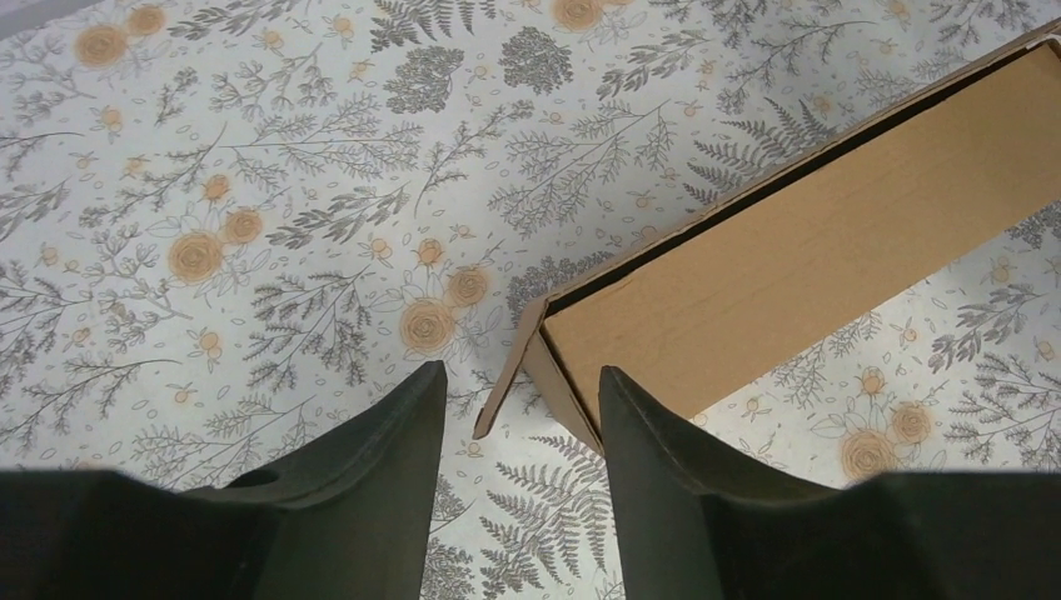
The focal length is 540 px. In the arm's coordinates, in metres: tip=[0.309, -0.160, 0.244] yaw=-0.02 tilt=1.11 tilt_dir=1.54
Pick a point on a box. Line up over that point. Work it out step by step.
Box: pixel (805, 249)
Spot straight below the gripper: (523, 409)
Error right in the picture ≈ 0.109 m
Error up in the picture ≈ 0.053 m
Picture right, in the arm's axes = (cos(yaw), sin(yaw)) = (cos(-0.02), sin(-0.02)) = (1.000, -0.020)
Picture up, in the arm's axes = (-sin(yaw), cos(yaw)) = (0.020, 1.000)
Move = error right × picture right + error up × picture up = 0.109 × (1.000, -0.020) + 0.053 × (0.020, 1.000) = (0.110, 0.051) m
Target = tip + move = (0.309, -0.160) + (0.110, 0.051) = (0.419, -0.109) m
Length of the move = √(0.110² + 0.051²) = 0.121 m
Lined up already (within 0.02 m)? 0.121 ≥ 0.02, so no
